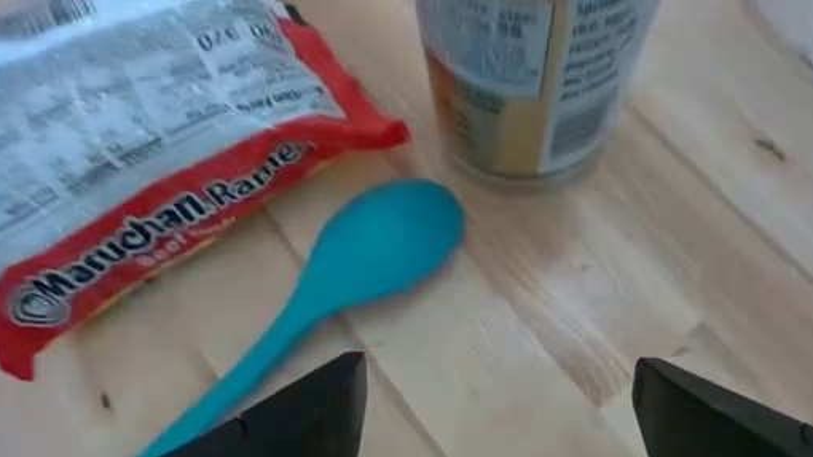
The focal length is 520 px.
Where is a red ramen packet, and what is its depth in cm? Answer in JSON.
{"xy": [141, 112], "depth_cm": 14.2}
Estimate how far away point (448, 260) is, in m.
0.169
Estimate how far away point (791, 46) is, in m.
0.181
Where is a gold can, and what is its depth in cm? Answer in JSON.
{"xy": [530, 58], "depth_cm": 10.9}
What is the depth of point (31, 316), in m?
0.151
